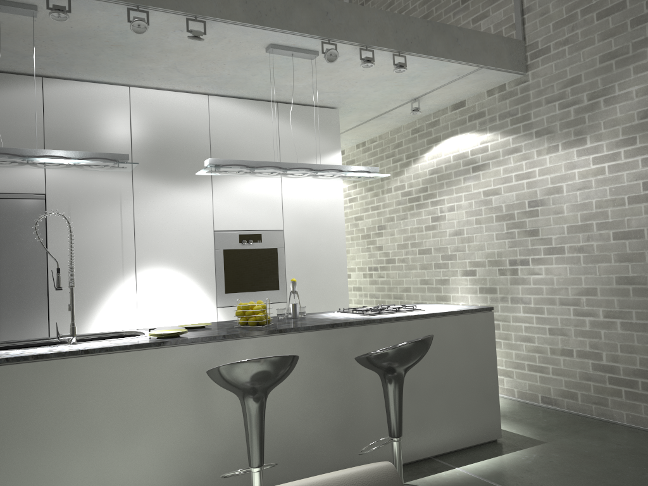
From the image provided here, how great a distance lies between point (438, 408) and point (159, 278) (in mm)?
2575

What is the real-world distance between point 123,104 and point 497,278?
3796 mm

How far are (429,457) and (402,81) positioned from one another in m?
3.22

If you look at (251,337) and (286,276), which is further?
(286,276)

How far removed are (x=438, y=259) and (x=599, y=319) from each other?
1.99 m

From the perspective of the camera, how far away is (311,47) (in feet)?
13.9

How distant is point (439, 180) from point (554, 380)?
2.39 meters

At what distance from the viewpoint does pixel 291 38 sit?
406 centimetres

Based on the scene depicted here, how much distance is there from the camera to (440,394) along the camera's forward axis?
387 cm

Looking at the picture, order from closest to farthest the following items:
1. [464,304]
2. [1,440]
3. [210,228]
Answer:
1. [1,440]
2. [210,228]
3. [464,304]

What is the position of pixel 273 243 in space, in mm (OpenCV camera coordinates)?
(-484, 3, 5404)

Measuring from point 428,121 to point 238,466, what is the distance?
14.5ft

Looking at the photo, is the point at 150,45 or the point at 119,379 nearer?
the point at 119,379

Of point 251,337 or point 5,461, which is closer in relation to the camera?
point 5,461

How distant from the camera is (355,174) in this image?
4332mm

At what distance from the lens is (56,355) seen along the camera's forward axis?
2745mm

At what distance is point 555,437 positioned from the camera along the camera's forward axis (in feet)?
13.5

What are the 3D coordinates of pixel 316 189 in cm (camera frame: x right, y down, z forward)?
(-7, -54, 568)

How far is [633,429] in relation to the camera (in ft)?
13.9

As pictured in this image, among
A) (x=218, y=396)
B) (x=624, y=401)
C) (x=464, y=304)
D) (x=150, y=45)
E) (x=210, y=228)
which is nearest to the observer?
(x=218, y=396)

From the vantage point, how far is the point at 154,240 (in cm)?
487

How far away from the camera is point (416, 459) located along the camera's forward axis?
12.2 ft

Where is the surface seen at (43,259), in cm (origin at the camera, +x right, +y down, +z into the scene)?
(-220, 13, 441)
